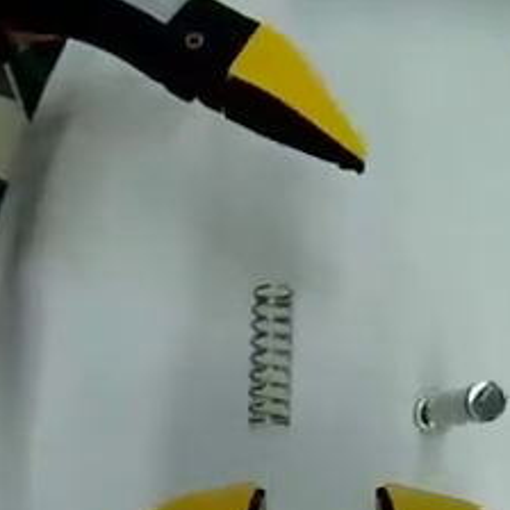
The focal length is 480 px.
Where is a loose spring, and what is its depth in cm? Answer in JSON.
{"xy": [269, 356], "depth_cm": 18.0}
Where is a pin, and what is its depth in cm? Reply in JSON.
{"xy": [454, 406], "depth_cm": 13.2}
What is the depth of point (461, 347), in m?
0.182
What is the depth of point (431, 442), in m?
0.170
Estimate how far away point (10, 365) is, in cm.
17.9
